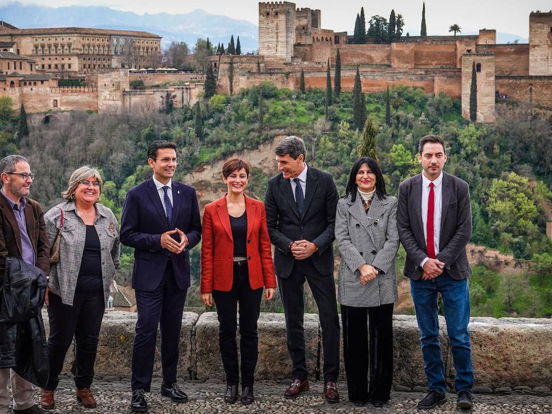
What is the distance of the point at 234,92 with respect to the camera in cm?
4224

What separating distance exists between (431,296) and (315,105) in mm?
35082

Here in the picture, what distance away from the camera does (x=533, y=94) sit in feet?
128

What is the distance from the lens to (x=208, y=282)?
5616 mm

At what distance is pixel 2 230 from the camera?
5.17m

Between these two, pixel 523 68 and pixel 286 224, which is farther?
pixel 523 68

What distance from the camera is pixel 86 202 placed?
5.55m

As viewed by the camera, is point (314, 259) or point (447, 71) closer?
point (314, 259)

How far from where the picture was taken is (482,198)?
32.5m

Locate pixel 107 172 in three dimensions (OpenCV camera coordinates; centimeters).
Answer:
(-872, -180, 4085)

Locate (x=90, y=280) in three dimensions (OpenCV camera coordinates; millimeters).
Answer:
(-1301, 517, 5516)

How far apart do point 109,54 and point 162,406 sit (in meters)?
54.4

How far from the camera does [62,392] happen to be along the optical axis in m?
5.74

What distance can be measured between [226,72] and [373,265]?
38.1 metres

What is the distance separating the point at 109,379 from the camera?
19.9 ft

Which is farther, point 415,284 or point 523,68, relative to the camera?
point 523,68

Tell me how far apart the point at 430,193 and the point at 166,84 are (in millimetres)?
41817

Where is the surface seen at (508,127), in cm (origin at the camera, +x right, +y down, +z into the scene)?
(1086, -370, 3685)

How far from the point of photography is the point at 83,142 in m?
42.9

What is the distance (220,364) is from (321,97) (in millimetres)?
35278

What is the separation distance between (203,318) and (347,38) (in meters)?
41.8
